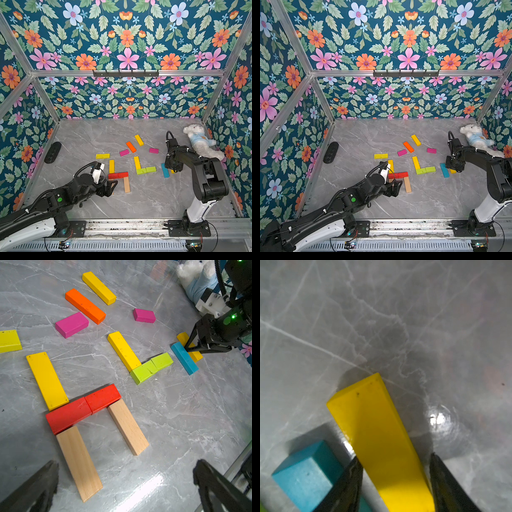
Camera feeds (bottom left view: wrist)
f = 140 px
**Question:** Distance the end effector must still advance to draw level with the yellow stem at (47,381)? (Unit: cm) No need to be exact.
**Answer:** 14 cm from the fingertips.

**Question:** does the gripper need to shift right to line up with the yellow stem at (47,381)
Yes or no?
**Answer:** No

